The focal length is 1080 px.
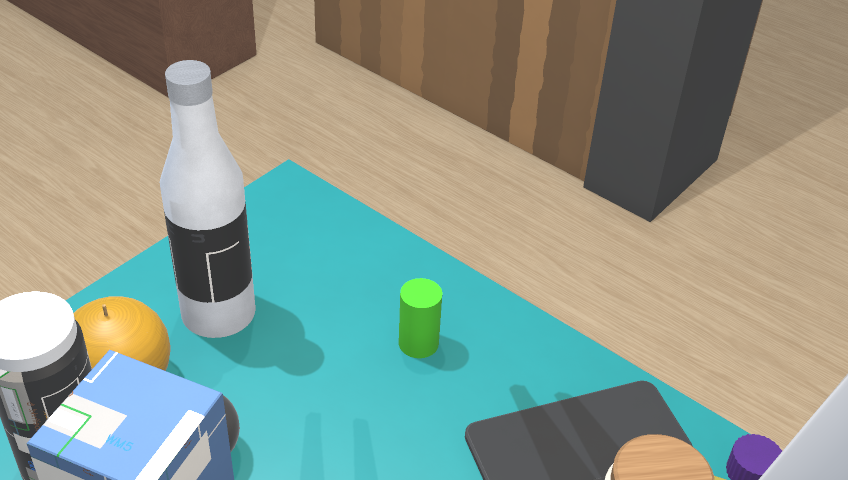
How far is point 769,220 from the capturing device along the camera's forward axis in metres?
2.128

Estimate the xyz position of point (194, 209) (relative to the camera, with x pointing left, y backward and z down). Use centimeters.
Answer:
(16.4, -77.1, -2.2)

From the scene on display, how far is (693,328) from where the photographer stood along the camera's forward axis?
190.3 cm

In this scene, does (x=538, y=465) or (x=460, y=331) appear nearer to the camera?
(x=538, y=465)

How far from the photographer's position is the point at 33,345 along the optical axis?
0.655 metres

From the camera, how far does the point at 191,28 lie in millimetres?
2286

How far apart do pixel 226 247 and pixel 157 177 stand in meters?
1.409

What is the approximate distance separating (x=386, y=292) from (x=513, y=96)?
135.3 centimetres

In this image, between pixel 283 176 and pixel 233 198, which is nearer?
pixel 233 198

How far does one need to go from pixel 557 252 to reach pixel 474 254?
0.516 ft

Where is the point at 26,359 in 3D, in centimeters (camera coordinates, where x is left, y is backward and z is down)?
(23.9, -65.0, 7.2)

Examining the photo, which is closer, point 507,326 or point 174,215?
point 174,215

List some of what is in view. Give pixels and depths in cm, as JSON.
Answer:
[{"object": "cylinder", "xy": [420, 317], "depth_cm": 82.3}, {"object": "cap", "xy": [751, 457], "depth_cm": 76.8}]

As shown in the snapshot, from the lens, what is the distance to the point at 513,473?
767 millimetres

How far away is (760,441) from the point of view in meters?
0.779

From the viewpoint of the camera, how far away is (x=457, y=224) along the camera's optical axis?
2.084 metres

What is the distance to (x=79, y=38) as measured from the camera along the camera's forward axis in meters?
2.477

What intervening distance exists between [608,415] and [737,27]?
4.410ft
